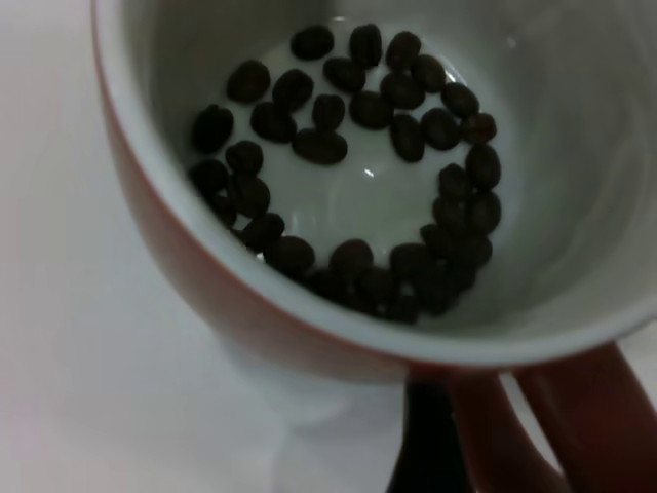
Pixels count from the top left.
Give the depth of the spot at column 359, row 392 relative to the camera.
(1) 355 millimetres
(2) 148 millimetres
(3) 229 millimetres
2
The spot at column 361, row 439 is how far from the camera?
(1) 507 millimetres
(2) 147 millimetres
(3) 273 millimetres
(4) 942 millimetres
2
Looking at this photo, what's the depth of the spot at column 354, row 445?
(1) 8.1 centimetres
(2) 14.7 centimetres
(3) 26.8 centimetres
2
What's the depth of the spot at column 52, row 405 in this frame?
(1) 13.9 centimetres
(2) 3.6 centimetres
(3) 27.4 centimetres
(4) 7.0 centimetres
1
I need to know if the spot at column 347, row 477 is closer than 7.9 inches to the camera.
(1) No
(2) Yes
2
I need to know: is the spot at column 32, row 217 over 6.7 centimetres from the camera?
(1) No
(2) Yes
2
